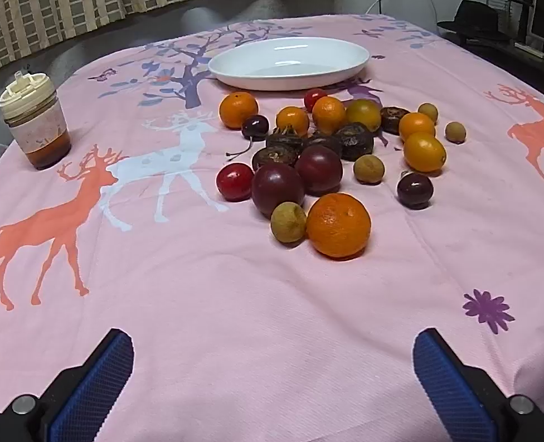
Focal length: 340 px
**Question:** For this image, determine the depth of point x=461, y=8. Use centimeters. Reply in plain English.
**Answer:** 107.7 cm or so.

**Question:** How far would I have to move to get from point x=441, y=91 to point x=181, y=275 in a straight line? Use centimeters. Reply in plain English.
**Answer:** Around 43.4 cm, point to point.

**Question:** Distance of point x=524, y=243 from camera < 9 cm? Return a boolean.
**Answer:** false

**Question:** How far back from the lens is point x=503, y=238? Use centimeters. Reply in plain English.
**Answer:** It's roughly 21.8 cm from the lens.

